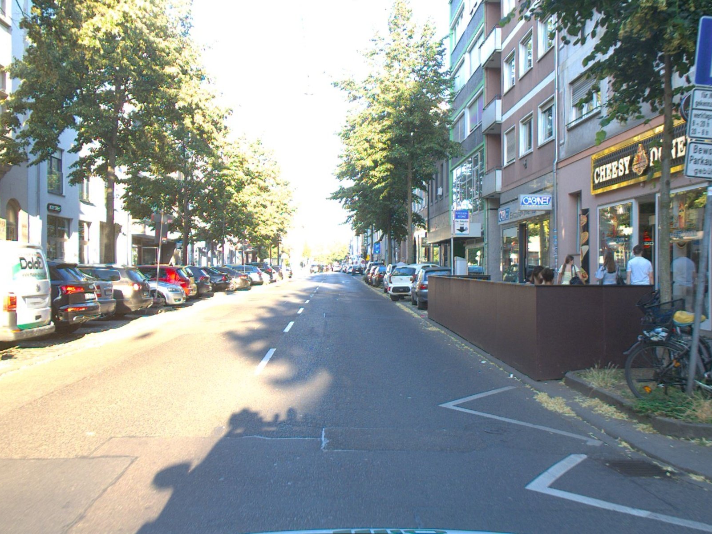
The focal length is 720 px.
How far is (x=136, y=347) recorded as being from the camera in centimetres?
1344

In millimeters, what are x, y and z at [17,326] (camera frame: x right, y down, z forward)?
(-5715, 961, 12106)

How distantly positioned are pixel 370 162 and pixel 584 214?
14.5 metres

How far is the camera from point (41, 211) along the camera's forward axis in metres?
29.6

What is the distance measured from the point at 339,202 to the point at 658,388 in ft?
134

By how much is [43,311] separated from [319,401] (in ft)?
24.2

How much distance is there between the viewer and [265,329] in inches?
639

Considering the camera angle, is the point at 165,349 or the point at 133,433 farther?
the point at 165,349

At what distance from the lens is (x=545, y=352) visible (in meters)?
9.78

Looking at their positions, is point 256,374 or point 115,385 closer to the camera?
point 115,385

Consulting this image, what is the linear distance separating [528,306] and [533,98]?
1691cm

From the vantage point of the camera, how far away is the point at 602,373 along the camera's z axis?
28.4 feet

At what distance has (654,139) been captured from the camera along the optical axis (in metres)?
8.38

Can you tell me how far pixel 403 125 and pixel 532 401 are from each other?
2965 cm

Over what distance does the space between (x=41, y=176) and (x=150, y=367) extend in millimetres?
22058

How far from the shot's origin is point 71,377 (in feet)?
32.1

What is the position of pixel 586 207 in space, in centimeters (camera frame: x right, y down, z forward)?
(640, -159, 2001)

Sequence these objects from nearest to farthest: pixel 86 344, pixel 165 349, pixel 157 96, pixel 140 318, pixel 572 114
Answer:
1. pixel 165 349
2. pixel 86 344
3. pixel 140 318
4. pixel 572 114
5. pixel 157 96

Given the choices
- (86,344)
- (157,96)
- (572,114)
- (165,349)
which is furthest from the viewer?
(157,96)

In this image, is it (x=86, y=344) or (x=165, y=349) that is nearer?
(x=165, y=349)

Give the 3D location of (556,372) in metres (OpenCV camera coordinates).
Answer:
(2.72, 1.36, 9.78)

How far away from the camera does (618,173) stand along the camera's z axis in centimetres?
1783

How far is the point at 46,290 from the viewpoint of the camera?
43.4 feet
